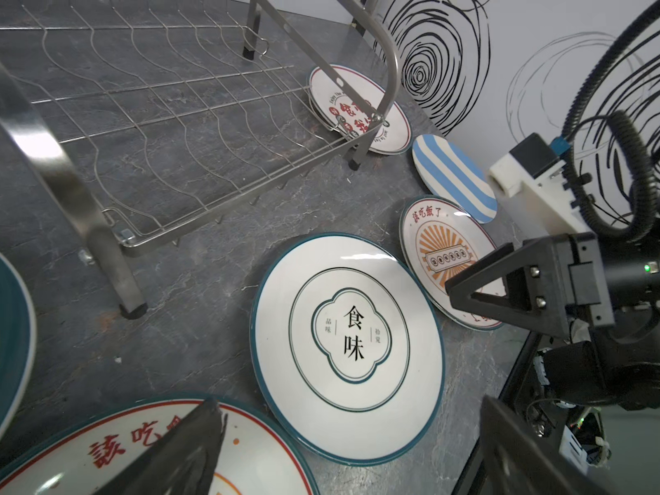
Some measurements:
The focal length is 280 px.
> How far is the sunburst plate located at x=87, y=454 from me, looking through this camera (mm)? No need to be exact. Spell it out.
One hundred sixty-four millimetres
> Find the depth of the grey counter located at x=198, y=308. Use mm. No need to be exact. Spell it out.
Two hundred thirty-nine millimetres
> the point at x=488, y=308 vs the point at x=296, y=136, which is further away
The point at x=296, y=136
